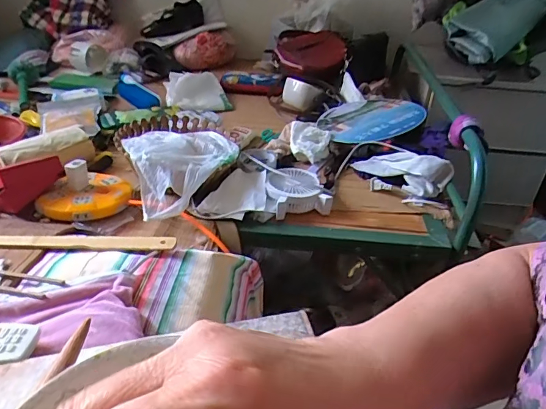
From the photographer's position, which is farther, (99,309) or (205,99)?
(205,99)

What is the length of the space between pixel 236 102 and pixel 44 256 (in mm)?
810

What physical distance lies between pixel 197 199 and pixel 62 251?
29.1cm

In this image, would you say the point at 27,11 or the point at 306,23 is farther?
the point at 27,11

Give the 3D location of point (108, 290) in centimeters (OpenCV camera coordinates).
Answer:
(-20.6, 10.7, 54.3)

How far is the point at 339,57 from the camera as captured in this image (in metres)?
1.34

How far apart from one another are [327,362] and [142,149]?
733 mm

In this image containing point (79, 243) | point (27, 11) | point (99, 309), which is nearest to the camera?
point (99, 309)

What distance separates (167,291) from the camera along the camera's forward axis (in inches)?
23.25

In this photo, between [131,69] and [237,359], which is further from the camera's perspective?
[131,69]

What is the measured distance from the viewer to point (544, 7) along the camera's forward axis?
119.5cm

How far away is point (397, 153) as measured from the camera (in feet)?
3.17

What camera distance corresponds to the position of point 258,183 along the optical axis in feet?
2.94

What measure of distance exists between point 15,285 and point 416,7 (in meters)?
1.35

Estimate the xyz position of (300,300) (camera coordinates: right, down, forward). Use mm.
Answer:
(80, 278, 1259)

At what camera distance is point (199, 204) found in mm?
876

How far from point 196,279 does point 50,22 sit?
1448mm

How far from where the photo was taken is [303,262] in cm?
125.7

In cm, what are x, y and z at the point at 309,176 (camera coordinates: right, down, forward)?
(7.8, -6.0, 93.6)

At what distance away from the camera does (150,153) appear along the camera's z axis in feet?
2.64

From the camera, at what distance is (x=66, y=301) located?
0.54m

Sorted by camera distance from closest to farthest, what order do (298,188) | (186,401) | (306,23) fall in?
(186,401)
(298,188)
(306,23)

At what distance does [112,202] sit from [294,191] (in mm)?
344
